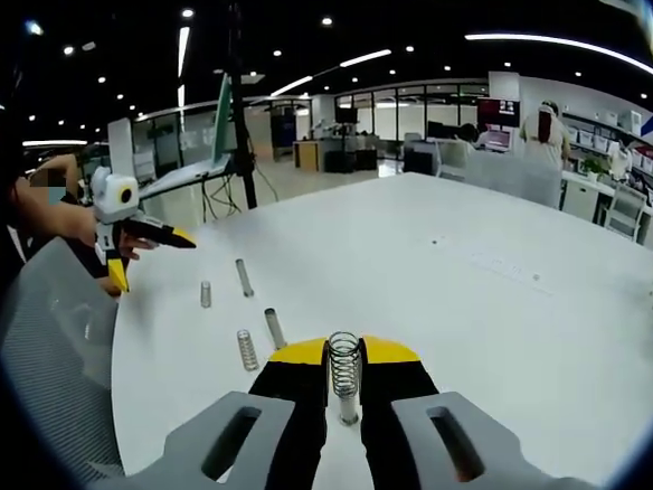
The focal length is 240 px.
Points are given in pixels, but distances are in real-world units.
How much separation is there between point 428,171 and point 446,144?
2122mm

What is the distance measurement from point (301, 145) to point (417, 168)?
2637 mm

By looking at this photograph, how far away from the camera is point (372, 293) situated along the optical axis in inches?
12.66

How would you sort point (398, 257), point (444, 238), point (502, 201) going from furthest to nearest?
point (502, 201) → point (444, 238) → point (398, 257)

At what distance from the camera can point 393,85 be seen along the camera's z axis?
4872mm

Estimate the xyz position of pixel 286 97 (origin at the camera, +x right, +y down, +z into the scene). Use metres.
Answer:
(-1.033, -3.669, 5.058)

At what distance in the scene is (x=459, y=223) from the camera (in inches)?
20.54

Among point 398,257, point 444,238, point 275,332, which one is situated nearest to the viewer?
point 275,332

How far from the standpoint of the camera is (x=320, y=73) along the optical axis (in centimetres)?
466.1

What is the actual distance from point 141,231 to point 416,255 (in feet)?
1.546

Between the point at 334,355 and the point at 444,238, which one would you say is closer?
the point at 334,355

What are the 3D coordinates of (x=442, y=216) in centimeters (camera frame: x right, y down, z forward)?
(30.4, -7.3, 56.7)

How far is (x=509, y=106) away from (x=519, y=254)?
10.147ft

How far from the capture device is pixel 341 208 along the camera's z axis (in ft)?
2.148

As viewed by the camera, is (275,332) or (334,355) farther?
(275,332)

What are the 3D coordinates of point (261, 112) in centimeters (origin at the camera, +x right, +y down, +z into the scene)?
(-163.4, -321.6, 498.4)

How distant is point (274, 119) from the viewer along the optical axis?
5.088 m

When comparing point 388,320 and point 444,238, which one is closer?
point 388,320

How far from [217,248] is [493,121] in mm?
3509

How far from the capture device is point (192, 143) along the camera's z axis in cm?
458.0

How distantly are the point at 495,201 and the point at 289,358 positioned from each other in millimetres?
873

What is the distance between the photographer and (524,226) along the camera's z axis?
0.478 m

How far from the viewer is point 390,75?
4.724 meters
